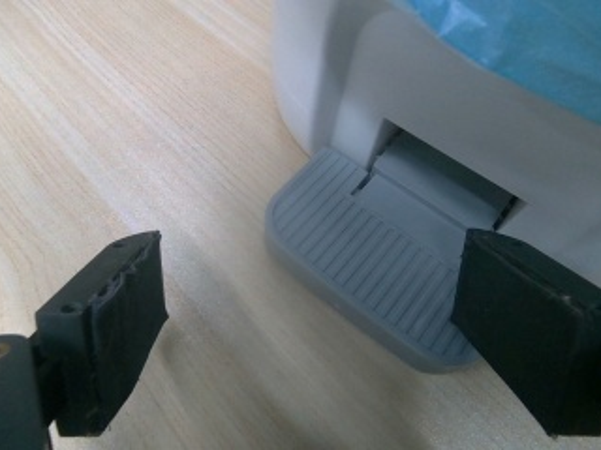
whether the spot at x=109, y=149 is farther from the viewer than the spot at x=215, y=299 yes
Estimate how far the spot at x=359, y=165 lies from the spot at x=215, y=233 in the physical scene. about 0.050 m
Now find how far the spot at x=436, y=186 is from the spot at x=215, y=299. about 0.072 m
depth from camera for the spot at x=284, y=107 about 0.139 m
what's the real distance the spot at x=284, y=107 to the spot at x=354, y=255 about 0.058 m
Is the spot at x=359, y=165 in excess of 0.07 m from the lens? yes
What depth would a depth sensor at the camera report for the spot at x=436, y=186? about 0.123 m
